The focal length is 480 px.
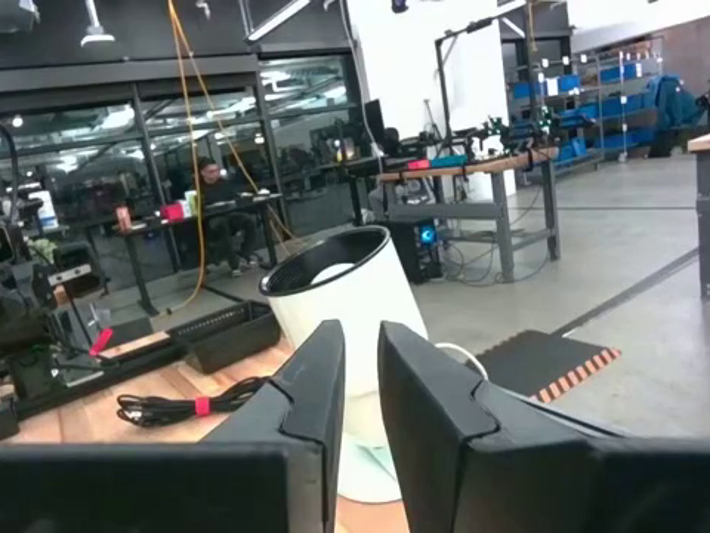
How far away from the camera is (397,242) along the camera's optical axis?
3.81m

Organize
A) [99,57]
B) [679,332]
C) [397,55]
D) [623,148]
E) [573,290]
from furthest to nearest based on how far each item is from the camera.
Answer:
[623,148] > [397,55] > [99,57] > [573,290] > [679,332]

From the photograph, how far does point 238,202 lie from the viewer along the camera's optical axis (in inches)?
166.43

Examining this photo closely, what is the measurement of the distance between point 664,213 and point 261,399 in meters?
5.02

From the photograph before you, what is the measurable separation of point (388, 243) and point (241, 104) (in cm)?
480.6

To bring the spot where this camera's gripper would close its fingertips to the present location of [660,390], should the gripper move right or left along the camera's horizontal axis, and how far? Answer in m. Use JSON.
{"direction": "right", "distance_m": 1.178}

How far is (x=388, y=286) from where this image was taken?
1.120 feet

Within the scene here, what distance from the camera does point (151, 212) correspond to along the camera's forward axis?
414.8 cm

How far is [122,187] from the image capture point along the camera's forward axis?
4282 millimetres

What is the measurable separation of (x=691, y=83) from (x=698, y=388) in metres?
4.19

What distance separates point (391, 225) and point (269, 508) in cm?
379.6

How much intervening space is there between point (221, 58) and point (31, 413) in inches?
182.55

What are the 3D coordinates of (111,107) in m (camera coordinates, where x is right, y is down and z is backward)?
(-2.214, -1.447, -4.213)

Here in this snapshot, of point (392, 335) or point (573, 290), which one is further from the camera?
point (573, 290)

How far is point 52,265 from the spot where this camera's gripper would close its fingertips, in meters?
0.54

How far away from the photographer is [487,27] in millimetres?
4182

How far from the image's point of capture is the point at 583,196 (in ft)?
16.60

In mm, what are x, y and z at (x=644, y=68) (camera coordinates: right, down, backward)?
(2914, -1998, -5016)

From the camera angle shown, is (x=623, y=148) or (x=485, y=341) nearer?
(x=485, y=341)

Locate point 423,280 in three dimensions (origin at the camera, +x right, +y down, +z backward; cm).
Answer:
(52.0, 10.6, -375.1)

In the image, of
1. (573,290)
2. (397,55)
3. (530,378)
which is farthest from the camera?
(397,55)

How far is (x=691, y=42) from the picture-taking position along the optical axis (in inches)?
188.76

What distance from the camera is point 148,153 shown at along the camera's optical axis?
4335 millimetres

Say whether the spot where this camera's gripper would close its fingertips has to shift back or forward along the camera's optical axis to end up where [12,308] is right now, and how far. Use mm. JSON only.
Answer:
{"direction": "forward", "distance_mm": 362}

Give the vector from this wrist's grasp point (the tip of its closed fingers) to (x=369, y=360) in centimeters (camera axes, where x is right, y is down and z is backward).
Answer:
(0.6, 4.8, -23.2)

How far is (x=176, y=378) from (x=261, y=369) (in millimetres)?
127

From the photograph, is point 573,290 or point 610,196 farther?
point 610,196
